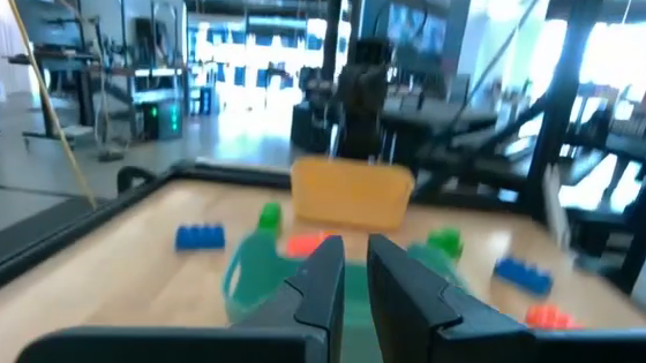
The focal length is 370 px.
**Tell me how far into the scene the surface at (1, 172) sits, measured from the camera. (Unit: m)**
3.066m

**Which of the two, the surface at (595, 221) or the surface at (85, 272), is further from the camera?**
The surface at (595, 221)

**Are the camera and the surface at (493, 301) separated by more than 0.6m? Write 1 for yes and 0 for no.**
0

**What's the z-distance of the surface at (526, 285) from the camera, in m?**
0.472m

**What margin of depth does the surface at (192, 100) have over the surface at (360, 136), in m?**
4.174m

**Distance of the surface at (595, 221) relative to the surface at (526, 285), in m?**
0.376m

